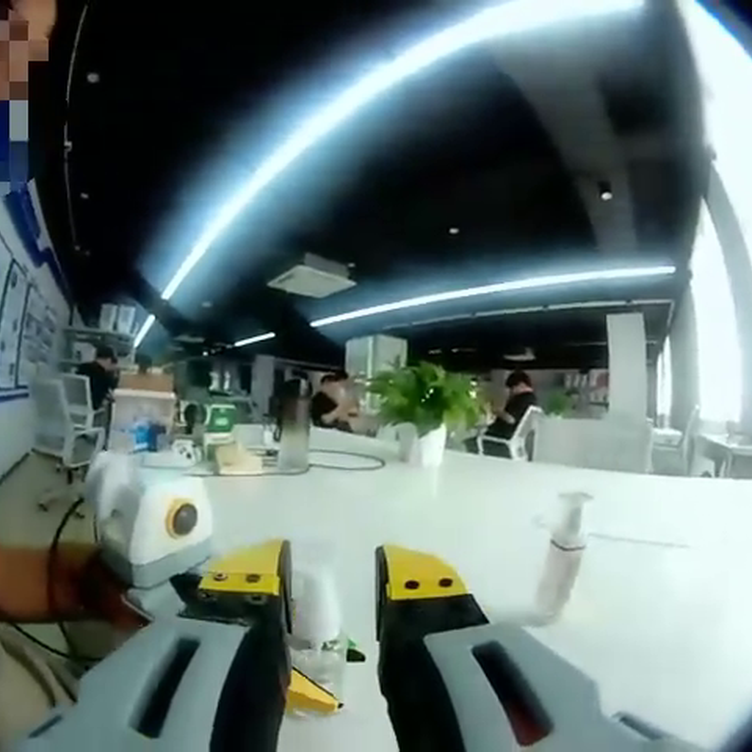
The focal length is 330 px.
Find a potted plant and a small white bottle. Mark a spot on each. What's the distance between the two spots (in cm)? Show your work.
Potted plant: at (426, 400), depth ≈ 92.8 cm
Small white bottle: at (569, 539), depth ≈ 20.6 cm
Difference across the image ≈ 10.2 cm
Depth difference = 92.8 − 20.6 = 72.2 cm
Straight-line distance = √(difference across the image² + depth difference²) = √(10.2² + 72.2²) = 72.9 cm
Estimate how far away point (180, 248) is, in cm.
349.6
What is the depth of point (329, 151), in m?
2.064
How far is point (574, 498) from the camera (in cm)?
21.8
